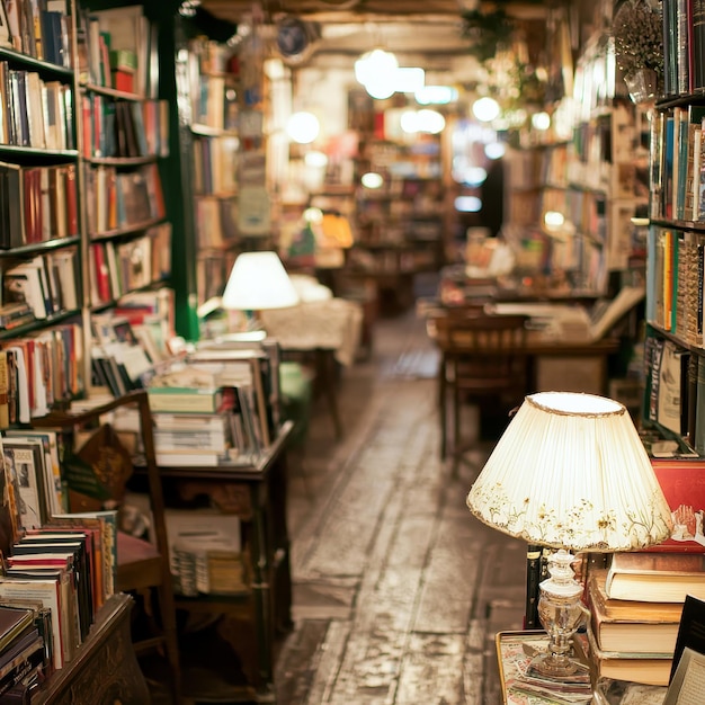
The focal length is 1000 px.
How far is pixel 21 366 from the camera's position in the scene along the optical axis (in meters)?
3.38

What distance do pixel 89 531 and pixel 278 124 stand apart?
23.7 ft

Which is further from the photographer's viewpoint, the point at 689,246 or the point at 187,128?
the point at 187,128

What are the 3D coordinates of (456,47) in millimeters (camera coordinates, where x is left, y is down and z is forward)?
(-1236, -3614, 11812)

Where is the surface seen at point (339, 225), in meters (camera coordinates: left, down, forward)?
(0.12, -1.21, 9.52)

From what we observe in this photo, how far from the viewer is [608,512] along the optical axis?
1890 millimetres

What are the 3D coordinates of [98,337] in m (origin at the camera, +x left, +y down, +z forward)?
(1.06, -0.06, 4.15)

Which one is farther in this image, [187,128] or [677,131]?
[187,128]

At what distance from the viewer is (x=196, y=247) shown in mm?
5547

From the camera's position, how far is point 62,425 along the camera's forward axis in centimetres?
305

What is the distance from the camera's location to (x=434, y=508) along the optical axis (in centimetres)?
542

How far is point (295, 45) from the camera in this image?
6.78 m

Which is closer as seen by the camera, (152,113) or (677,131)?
(677,131)

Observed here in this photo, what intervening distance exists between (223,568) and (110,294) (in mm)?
1479

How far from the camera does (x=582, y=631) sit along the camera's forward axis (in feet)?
7.86

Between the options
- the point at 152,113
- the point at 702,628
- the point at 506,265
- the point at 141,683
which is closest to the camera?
the point at 702,628

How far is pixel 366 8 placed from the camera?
6602 mm

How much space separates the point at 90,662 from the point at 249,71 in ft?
15.1

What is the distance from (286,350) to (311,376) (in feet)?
1.30

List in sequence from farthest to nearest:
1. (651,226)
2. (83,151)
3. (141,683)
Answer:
1. (83,151)
2. (651,226)
3. (141,683)

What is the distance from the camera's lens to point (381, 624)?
4.05 m

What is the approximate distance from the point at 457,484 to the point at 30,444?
328cm

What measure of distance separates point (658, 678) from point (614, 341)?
12.5 feet
